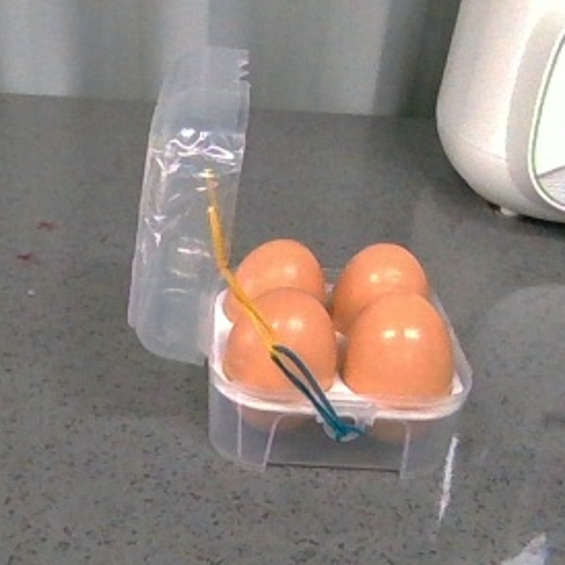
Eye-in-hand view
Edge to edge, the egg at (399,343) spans 1.6 inches.
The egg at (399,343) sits 11.9 inches from the camera.
